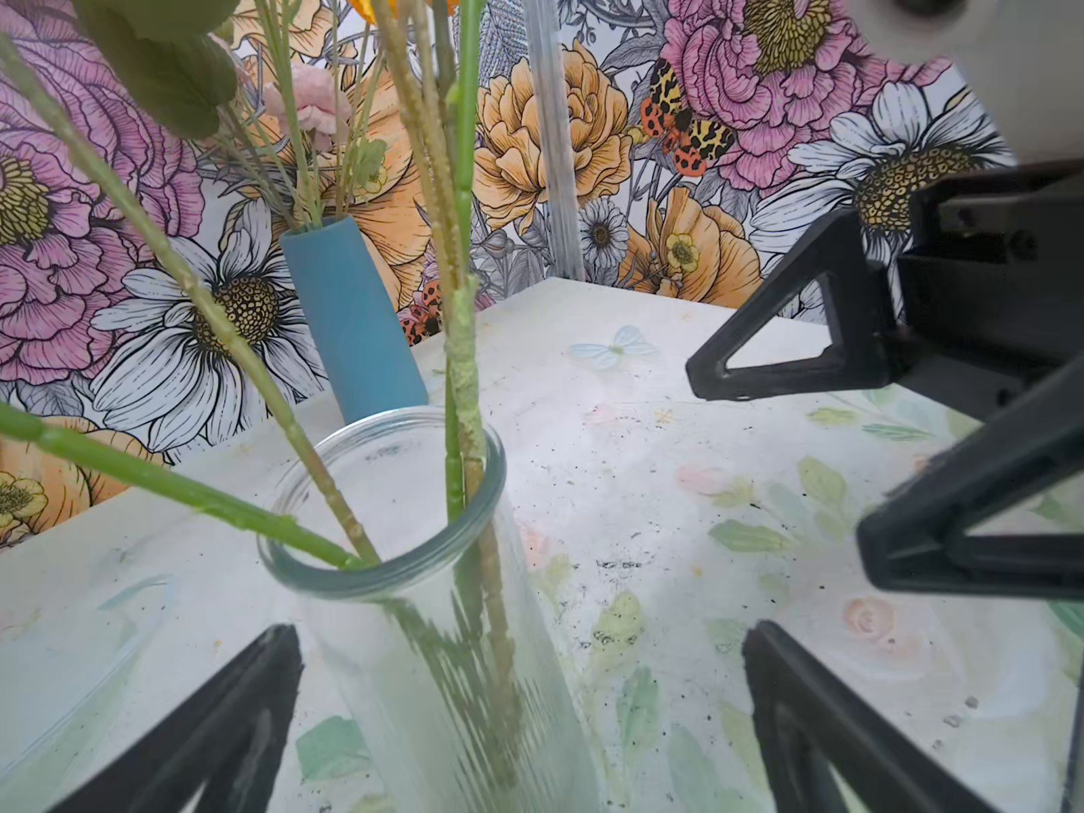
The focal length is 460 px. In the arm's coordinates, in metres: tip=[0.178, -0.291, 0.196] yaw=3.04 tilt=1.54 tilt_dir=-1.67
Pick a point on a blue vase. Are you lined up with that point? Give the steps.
Blue vase: pixel (347, 309)
Going straight down, the gripper lands: below the picture
Gap right in the picture ~ -0.173 m
Gap up in the picture ~ 0.372 m
Picture right, in the arm's axes = (cos(yaw), sin(yaw)) = (cos(3.04), sin(3.04)) = (-0.995, 0.101)
Picture up, in the arm's axes = (-sin(yaw), cos(yaw)) = (-0.101, -0.995)
Move = gap right * picture right + gap up * picture up = -0.173 * (-0.995, 0.101) + 0.372 * (-0.101, -0.995) = (0.135, -0.388) m
Target = tip + move = (0.178, -0.291) + (0.135, -0.388) = (0.313, -0.679) m
Length of the move = sqrt(0.135**2 + (-0.388)**2) = 0.411 m
Lined up (within 0.02 m)? 0.411 >= 0.02, so no
